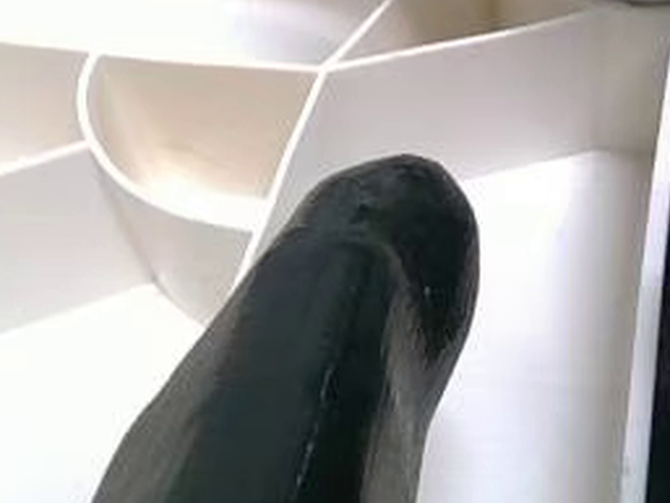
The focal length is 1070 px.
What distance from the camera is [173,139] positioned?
186mm

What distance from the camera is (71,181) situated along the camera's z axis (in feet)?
0.566

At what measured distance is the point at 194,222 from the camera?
173mm

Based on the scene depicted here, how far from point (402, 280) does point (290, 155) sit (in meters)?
0.100

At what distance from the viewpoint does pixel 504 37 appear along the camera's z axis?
16.8 cm

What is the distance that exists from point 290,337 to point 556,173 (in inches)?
5.07

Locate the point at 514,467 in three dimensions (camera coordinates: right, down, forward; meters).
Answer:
(0.027, 0.032, 0.158)

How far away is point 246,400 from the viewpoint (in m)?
0.066

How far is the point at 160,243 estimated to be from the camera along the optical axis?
179mm

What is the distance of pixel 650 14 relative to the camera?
0.166 m

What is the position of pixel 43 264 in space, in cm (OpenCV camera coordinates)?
(-4.6, 0.1, 18.5)

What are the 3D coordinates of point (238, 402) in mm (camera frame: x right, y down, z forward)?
(-5, 9, 66)

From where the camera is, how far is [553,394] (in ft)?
0.535

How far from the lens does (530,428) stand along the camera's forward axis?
0.527 feet
